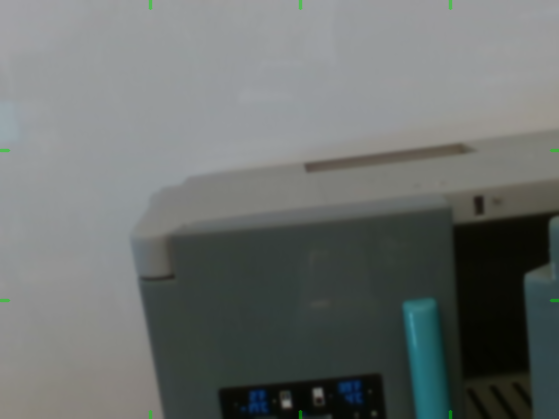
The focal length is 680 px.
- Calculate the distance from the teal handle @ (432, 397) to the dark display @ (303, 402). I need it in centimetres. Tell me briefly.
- 7.0 centimeters
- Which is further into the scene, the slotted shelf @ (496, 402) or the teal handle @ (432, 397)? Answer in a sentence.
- I'd go with the slotted shelf.
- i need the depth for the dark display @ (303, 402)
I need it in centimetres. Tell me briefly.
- 37.5 centimeters, roughly.
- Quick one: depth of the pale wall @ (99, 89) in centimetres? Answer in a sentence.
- Its depth is about 58.0 centimeters.
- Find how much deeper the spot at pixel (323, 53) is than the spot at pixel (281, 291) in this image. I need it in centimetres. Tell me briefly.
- Approximately 22.5 centimeters.
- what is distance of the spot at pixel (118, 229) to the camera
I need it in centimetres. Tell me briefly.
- Depth: 60.2 centimeters.
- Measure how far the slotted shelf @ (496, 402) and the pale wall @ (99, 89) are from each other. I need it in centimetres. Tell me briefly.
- Just about 39.8 centimeters.
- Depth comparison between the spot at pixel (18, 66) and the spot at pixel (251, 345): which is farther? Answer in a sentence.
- The spot at pixel (18, 66), it's more distant.
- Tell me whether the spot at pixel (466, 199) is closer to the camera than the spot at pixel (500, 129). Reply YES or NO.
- YES
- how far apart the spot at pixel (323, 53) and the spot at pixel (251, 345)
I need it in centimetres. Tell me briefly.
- Around 30.6 centimeters.
